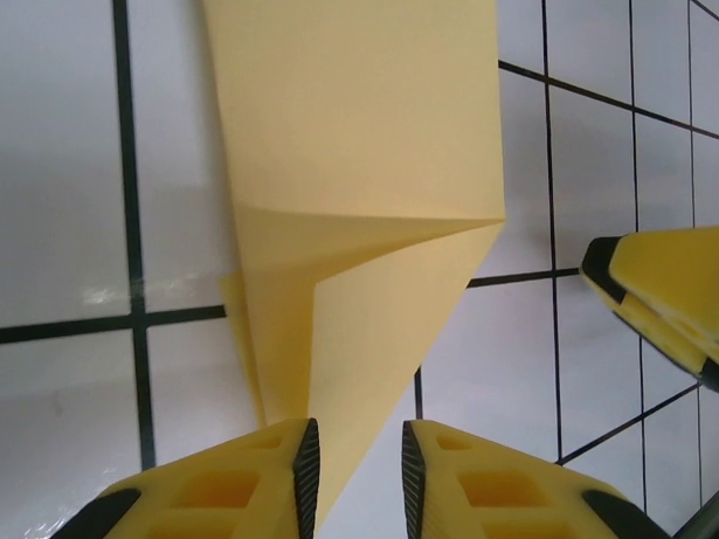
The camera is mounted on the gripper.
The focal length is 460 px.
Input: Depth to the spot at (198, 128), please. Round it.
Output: Roughly 13 centimetres
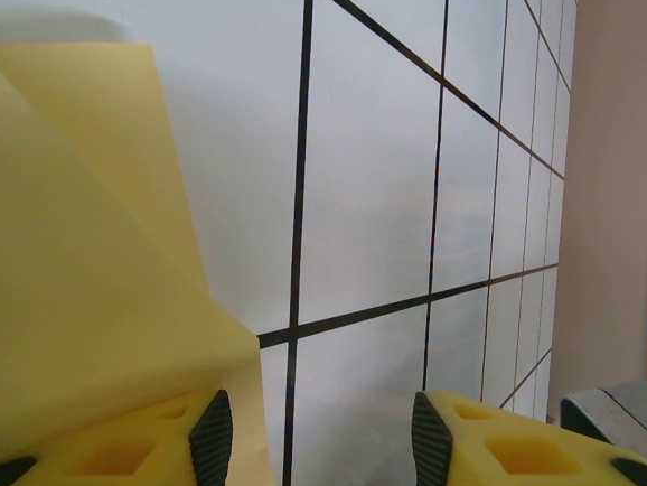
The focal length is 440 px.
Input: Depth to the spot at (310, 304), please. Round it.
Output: Roughly 13 centimetres
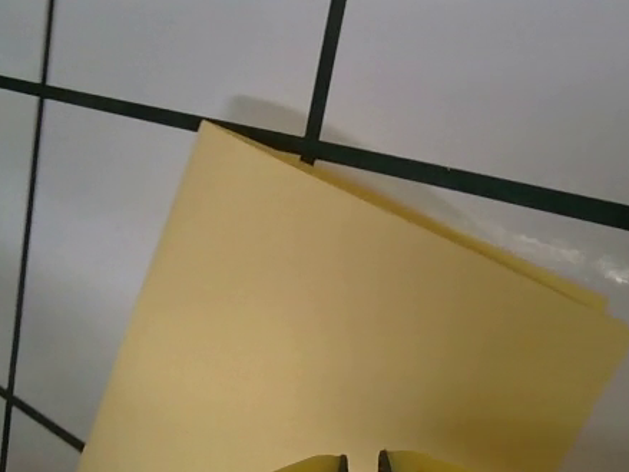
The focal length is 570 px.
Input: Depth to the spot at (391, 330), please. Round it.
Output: Roughly 11 centimetres
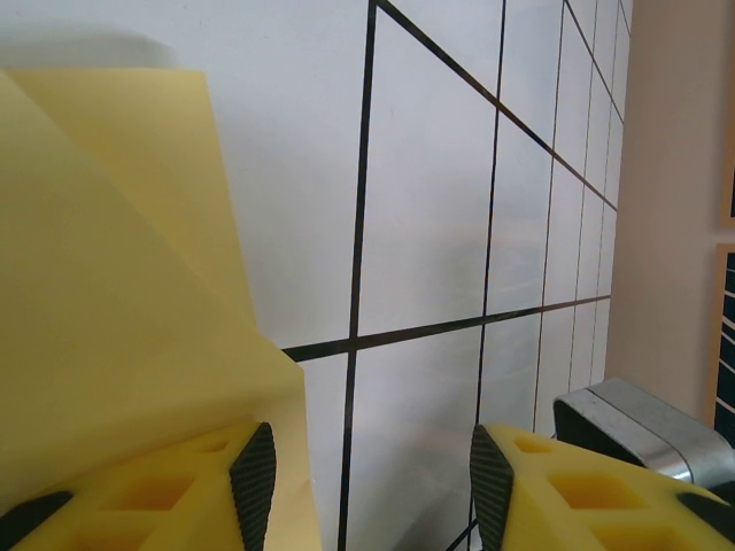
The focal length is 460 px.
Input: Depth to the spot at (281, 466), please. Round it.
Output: Roughly 11 centimetres
